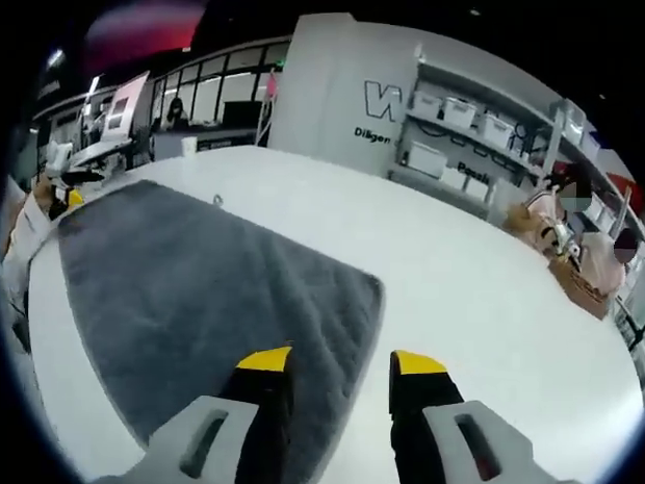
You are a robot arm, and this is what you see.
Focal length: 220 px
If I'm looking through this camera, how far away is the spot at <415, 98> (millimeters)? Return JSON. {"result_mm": 1638}
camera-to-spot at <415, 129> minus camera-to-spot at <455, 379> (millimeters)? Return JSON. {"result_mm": 1957}
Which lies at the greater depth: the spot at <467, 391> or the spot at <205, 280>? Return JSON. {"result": "spot at <205, 280>"}
